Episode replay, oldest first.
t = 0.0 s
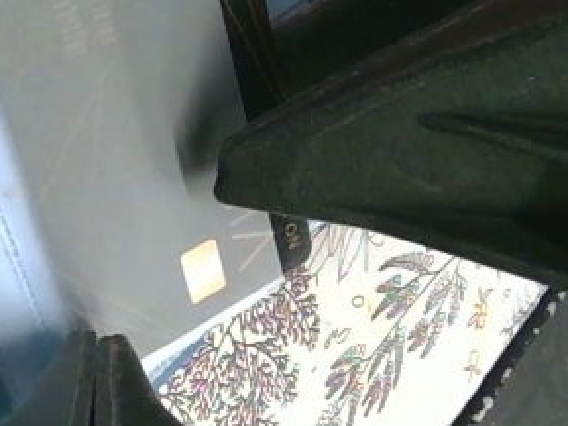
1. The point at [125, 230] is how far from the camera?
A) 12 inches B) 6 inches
B
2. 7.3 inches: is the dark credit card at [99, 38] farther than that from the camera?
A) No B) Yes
A
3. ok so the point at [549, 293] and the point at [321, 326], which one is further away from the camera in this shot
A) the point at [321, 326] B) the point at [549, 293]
B
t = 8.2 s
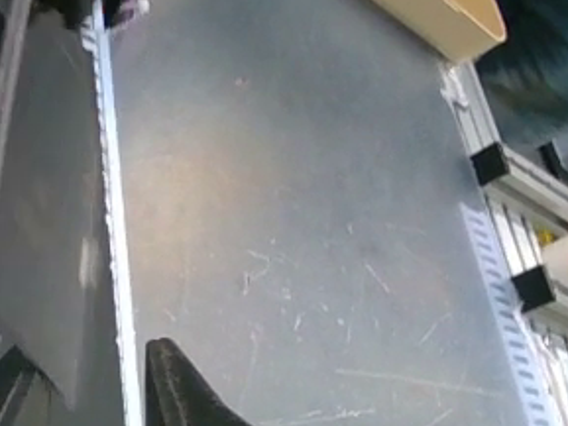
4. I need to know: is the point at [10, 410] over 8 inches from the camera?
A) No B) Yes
A
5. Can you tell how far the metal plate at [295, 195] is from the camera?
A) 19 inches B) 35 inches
A
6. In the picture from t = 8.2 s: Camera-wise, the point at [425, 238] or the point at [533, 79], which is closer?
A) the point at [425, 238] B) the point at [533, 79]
A
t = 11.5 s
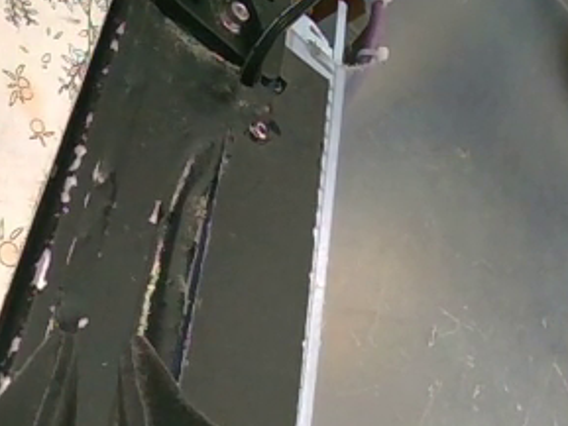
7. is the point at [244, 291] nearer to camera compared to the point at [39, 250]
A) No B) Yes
A
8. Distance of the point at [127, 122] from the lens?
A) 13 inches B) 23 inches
A
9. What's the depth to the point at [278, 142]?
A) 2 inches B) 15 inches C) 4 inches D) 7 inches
B
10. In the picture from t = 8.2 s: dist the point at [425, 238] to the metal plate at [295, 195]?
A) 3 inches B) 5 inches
B
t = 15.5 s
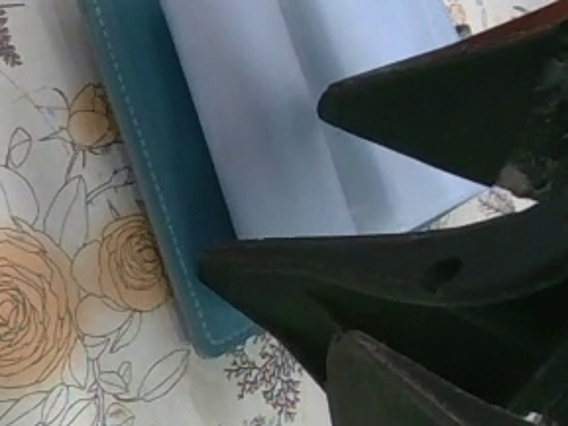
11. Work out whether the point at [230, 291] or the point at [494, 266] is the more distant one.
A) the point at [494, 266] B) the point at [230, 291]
B
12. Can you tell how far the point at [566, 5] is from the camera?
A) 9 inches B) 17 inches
A
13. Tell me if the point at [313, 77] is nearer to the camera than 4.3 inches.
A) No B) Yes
A
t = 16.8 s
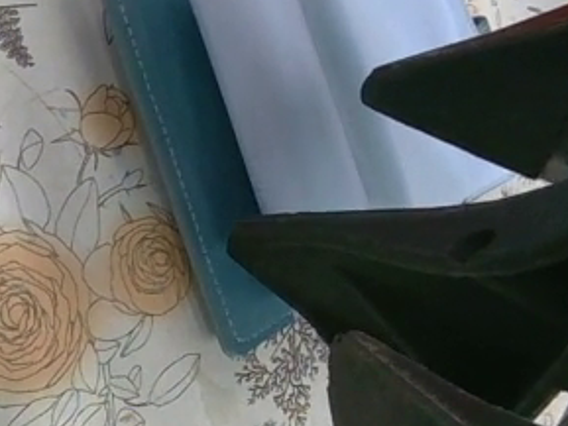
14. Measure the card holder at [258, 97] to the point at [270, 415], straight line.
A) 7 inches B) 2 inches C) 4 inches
C
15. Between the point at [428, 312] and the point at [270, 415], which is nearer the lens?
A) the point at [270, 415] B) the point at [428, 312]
B
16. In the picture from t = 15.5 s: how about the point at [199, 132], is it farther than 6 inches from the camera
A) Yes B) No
A
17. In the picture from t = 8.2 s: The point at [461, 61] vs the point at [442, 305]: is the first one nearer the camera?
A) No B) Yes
A
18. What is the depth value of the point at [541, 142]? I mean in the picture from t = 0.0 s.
6 inches
